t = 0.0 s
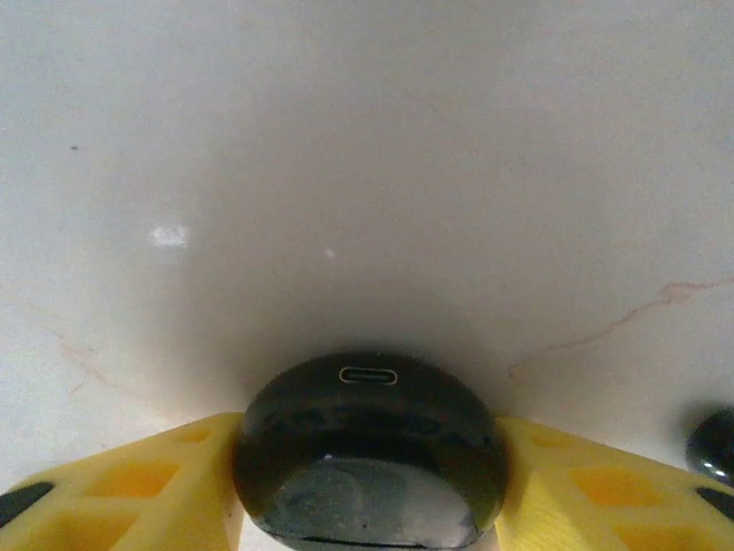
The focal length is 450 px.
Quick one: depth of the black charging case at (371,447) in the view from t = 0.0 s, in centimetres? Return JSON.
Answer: {"estimate_cm": 6.8}
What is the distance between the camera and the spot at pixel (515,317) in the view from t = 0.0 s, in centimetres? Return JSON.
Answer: {"estimate_cm": 7.4}
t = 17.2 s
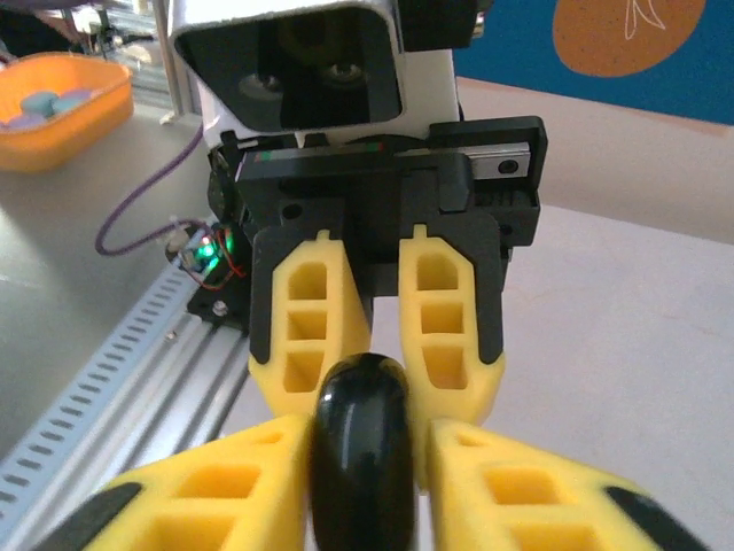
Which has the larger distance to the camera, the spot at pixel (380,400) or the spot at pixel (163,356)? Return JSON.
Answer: {"estimate": "spot at pixel (163,356)"}
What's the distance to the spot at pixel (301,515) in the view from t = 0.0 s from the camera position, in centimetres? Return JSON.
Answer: {"estimate_cm": 7.8}
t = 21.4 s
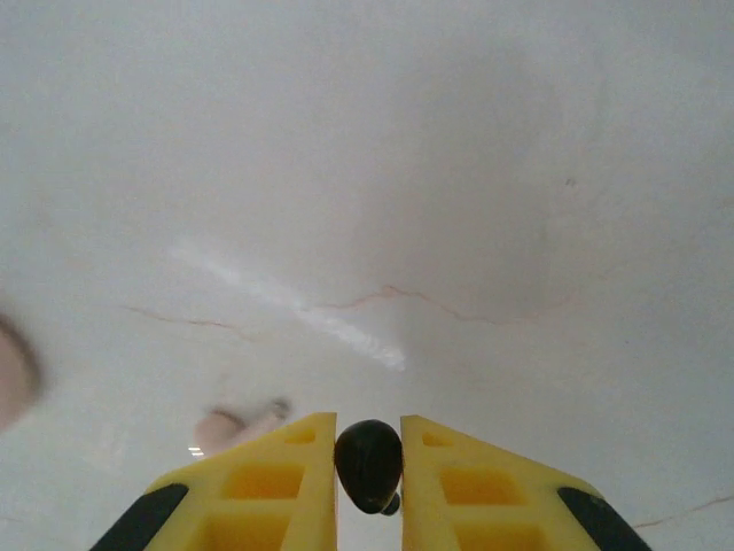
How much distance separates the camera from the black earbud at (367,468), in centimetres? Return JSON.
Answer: {"estimate_cm": 7.7}
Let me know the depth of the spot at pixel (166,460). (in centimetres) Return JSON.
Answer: {"estimate_cm": 16.4}
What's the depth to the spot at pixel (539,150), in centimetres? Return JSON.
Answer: {"estimate_cm": 10.4}
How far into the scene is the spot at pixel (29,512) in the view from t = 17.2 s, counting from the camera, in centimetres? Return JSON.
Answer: {"estimate_cm": 29.9}
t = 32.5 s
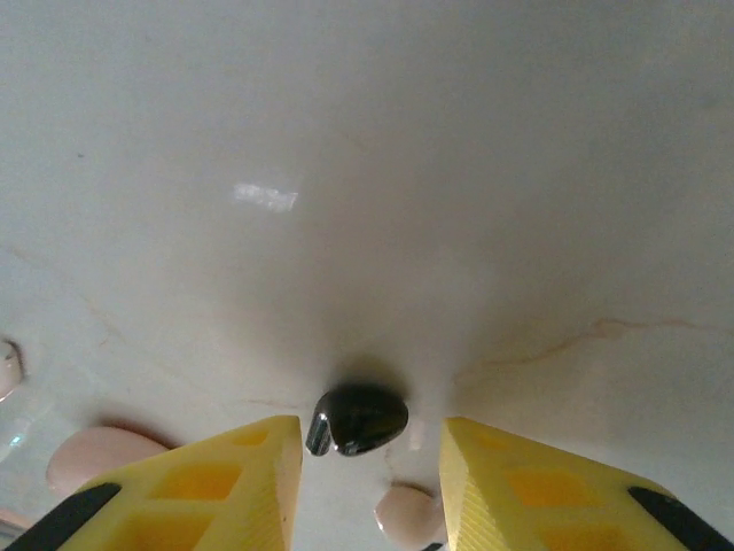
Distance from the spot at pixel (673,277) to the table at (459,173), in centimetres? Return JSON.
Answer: {"estimate_cm": 3.3}
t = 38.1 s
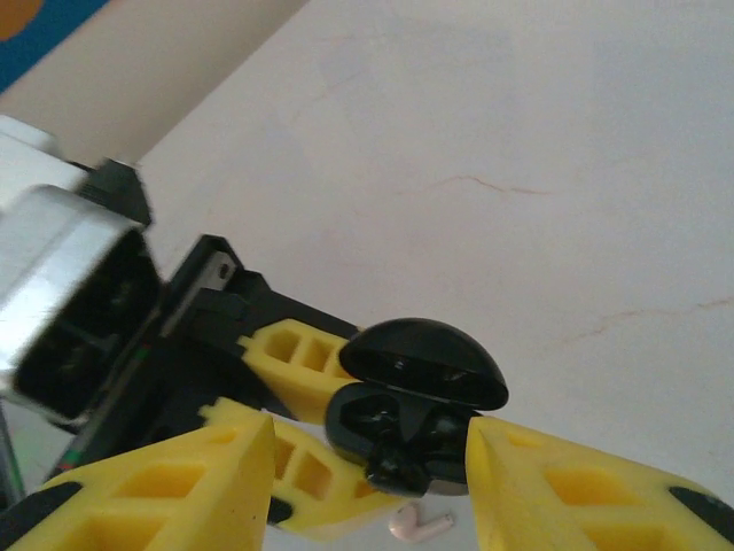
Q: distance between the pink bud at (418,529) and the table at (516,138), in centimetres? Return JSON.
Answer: {"estimate_cm": 28.3}
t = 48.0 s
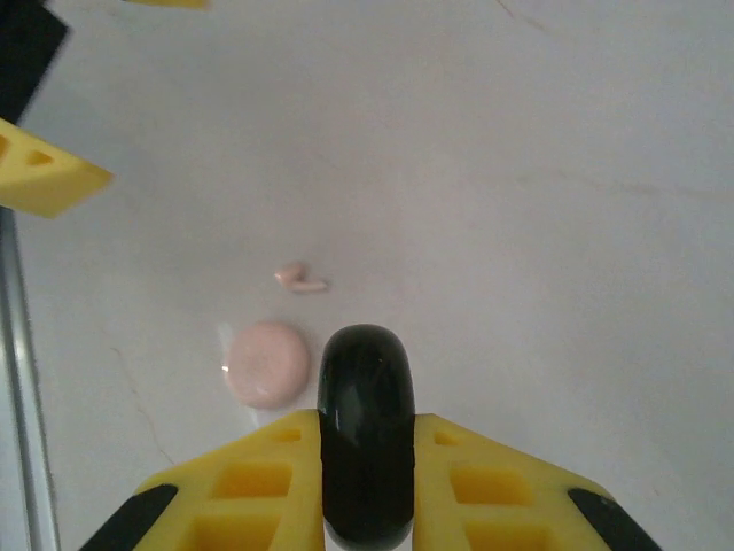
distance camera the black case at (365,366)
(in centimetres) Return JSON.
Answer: {"estimate_cm": 9.0}
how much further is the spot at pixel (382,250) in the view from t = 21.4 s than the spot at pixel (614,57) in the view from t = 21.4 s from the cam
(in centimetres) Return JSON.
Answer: {"estimate_cm": 2.5}
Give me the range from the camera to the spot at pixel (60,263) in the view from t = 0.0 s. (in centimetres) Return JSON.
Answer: {"estimate_cm": 7.4}
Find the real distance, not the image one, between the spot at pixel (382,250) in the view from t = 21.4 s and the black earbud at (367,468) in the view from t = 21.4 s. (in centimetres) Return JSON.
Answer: {"estimate_cm": 5.8}
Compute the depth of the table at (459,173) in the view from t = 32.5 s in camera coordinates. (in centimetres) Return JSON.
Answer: {"estimate_cm": 6.1}
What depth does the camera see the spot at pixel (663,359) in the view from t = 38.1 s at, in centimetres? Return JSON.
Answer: {"estimate_cm": 23.5}
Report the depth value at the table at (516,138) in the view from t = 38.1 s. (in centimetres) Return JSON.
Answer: {"estimate_cm": 35.2}
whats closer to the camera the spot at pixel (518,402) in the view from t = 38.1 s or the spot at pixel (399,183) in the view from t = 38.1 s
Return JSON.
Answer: {"estimate": "spot at pixel (518,402) in the view from t = 38.1 s"}
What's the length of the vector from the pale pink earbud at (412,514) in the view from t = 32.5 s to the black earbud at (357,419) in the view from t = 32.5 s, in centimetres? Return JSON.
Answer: {"estimate_cm": 4.0}
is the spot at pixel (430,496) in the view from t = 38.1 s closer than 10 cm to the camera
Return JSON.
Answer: {"estimate": false}
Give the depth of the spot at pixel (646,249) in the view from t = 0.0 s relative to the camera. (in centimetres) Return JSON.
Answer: {"estimate_cm": 6.5}
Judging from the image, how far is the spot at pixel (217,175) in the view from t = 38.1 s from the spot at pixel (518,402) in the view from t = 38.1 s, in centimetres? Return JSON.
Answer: {"estimate_cm": 38.2}
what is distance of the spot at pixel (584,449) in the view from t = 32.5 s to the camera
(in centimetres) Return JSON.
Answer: {"estimate_cm": 9.0}
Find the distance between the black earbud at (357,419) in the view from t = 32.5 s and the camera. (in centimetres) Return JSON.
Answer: {"estimate_cm": 9.1}
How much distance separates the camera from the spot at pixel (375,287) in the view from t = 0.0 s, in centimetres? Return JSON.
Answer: {"estimate_cm": 7.3}
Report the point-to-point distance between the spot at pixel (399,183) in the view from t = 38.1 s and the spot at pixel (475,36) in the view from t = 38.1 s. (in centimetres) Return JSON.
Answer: {"estimate_cm": 19.0}
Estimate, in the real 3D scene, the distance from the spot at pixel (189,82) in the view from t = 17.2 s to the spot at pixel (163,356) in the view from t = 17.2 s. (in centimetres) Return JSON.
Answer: {"estimate_cm": 49.1}
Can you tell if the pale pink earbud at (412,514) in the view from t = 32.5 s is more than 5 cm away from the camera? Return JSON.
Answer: {"estimate": true}
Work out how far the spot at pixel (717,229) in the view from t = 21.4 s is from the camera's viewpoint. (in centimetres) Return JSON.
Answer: {"estimate_cm": 10.3}
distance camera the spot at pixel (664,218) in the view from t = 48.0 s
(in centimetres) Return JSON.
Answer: {"estimate_cm": 23.4}
